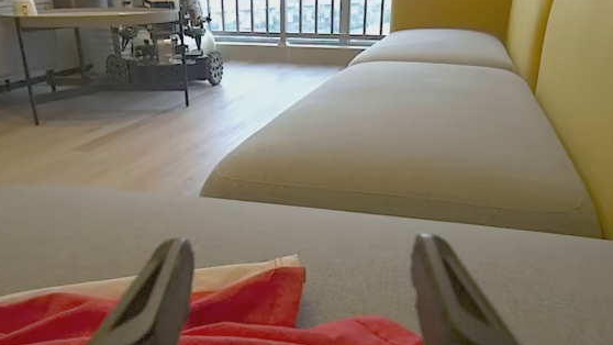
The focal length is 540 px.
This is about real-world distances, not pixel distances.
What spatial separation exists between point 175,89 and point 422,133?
8.105ft

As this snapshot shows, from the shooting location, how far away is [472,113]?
107.8cm

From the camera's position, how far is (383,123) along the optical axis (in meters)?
1.003

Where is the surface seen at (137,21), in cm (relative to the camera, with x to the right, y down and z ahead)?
(-76.6, -68.3, 248.7)

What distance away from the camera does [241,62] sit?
13.985 feet

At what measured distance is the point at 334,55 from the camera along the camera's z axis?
13.626ft

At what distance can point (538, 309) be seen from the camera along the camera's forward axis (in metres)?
0.384

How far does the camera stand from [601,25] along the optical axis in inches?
37.45

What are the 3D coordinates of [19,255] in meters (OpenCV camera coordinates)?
(-0.255, 0.074, 0.469)

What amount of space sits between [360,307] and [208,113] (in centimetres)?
236.1

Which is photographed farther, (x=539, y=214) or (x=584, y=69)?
(x=584, y=69)

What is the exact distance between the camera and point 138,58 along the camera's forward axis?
3.237 m

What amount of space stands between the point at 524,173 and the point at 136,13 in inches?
86.04

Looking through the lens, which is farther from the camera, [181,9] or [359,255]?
[181,9]

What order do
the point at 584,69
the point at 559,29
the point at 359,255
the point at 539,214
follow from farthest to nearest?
the point at 559,29, the point at 584,69, the point at 539,214, the point at 359,255

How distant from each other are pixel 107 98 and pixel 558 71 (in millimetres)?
2385

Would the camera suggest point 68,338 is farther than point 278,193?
No

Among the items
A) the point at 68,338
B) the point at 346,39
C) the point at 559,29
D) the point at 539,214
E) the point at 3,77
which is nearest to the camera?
the point at 68,338

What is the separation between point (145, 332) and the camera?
83 mm

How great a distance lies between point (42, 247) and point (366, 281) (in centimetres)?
29.4

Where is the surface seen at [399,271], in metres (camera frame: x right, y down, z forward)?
(0.075, 0.081, 0.436)

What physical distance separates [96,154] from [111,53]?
57.10 inches

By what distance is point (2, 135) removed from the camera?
2274 mm
